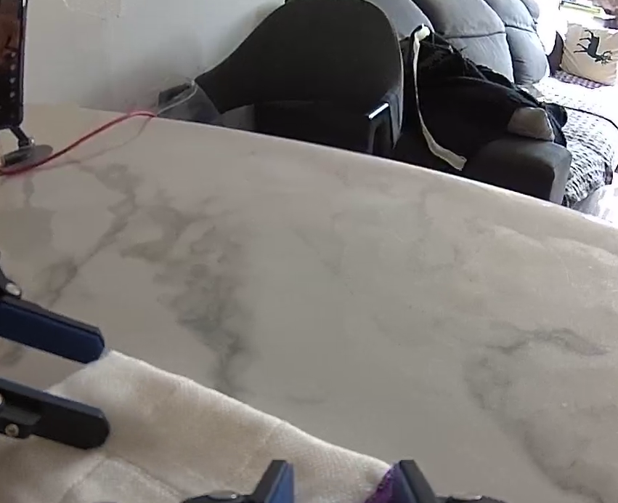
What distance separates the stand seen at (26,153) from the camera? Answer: About 53.1 centimeters.
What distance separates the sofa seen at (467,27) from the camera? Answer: About 189.7 centimeters.
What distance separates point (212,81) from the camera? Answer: About 120.4 centimeters.
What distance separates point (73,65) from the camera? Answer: About 98.2 centimeters.
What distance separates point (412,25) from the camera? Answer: About 158.5 centimeters.
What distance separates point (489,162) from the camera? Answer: About 107.5 centimeters.
